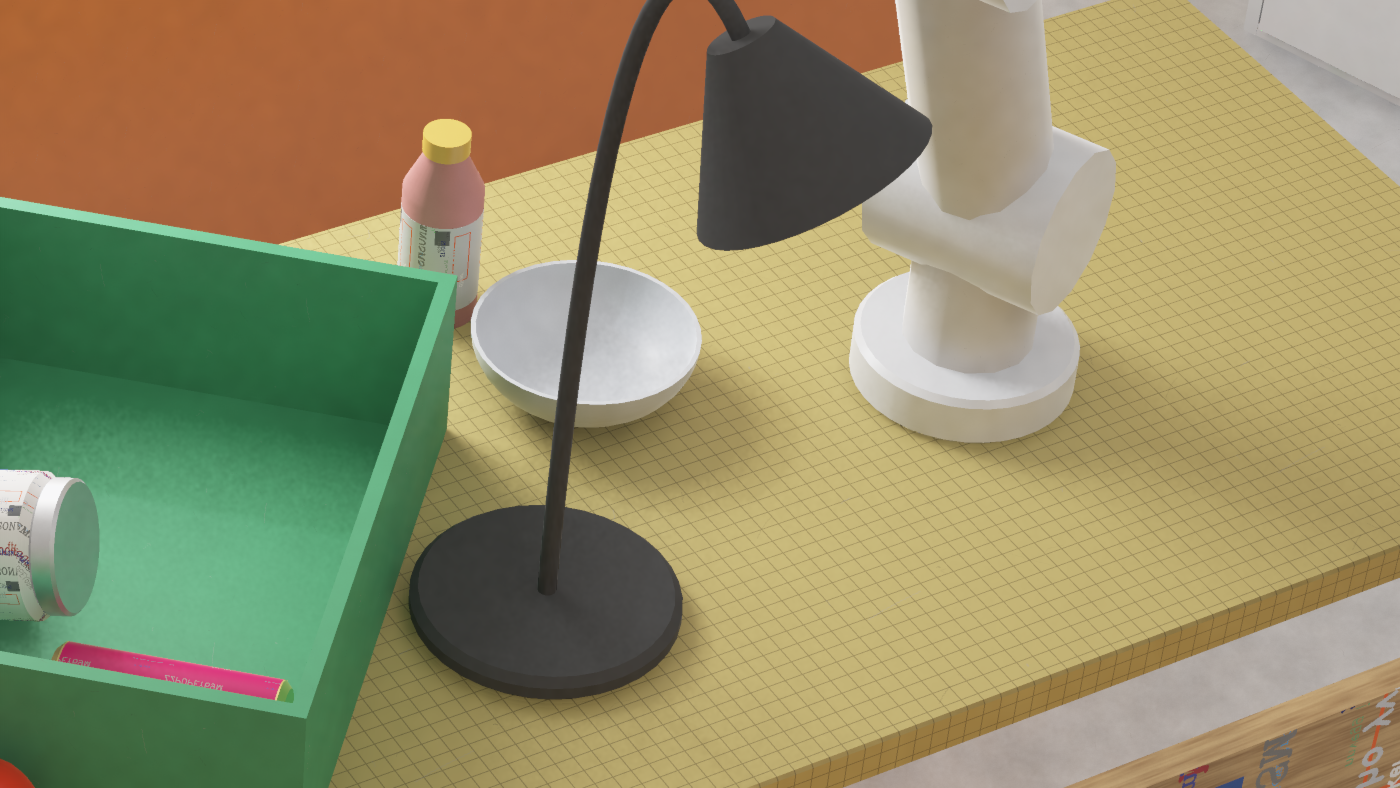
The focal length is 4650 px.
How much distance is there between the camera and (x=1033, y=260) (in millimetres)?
2805

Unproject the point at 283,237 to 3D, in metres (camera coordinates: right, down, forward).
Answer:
(-0.303, -0.114, 3.378)

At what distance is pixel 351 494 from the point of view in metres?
2.810

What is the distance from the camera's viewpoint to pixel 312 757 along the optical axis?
2.534 metres

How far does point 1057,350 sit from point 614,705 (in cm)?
41.9

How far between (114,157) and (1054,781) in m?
1.031

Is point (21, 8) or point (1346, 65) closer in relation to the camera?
point (21, 8)

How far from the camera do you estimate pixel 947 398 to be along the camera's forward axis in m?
2.883

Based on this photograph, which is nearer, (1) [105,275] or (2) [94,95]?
(1) [105,275]

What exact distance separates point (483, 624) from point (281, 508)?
0.166 metres

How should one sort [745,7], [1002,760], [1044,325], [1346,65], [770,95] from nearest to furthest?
1. [770,95]
2. [1044,325]
3. [745,7]
4. [1002,760]
5. [1346,65]

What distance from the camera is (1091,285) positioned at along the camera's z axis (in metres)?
3.042

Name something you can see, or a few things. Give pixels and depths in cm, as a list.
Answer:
- bottle [444, 212]: 288.6 cm
- bowl [619, 349]: 293.7 cm

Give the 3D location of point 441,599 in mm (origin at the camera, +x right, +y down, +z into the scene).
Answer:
(-151, 120, 2721)

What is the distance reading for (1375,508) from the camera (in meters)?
2.890

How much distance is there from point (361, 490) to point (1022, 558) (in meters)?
0.403

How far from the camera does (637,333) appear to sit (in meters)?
2.938

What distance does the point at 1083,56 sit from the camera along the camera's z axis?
3246 mm
